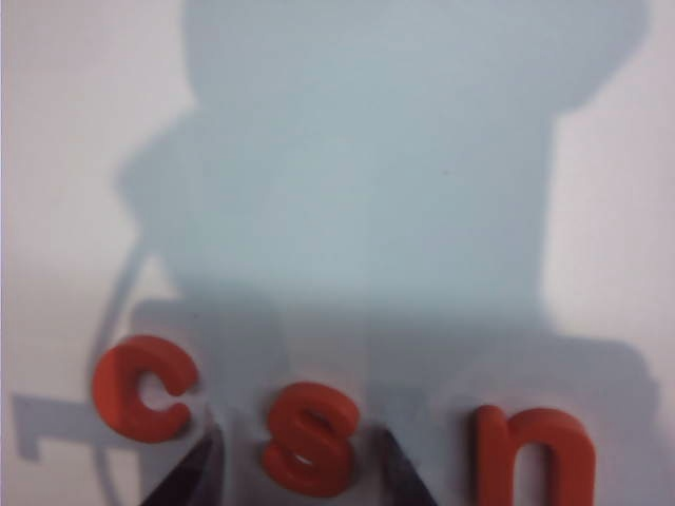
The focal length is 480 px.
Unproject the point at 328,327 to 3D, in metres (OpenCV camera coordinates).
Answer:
(-0.003, 0.016, 0.101)

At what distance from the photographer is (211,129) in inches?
3.80

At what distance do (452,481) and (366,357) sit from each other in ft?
0.107

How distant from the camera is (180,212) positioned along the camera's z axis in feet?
0.332

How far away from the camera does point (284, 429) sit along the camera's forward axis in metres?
0.102

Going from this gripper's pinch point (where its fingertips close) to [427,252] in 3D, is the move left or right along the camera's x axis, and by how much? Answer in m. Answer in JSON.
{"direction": "right", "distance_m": 0.025}

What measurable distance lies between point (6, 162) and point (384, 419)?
0.100 metres

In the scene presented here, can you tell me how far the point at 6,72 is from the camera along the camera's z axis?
0.101 metres

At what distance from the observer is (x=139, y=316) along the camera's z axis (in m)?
0.108

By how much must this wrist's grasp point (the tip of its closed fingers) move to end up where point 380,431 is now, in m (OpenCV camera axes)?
(0.017, 0.002, 0.008)

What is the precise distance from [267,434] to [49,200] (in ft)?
0.232

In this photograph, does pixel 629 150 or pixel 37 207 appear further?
pixel 37 207

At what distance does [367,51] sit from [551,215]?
4.5 centimetres

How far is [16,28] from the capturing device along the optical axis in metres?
0.099

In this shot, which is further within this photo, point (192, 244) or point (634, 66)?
point (192, 244)

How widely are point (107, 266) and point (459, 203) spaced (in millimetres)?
77

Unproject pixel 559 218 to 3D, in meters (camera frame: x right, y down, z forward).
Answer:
(0.040, -0.006, 0.089)

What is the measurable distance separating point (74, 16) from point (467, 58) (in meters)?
0.078

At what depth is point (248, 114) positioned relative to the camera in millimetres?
95

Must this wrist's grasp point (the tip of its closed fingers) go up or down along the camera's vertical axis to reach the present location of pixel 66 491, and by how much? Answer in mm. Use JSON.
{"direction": "down", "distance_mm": 24}

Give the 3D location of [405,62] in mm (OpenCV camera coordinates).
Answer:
(11, -34, 88)

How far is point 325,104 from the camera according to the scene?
92mm

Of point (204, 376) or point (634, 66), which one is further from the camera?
point (204, 376)

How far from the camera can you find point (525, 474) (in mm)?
99

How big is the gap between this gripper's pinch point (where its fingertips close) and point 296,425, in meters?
0.006
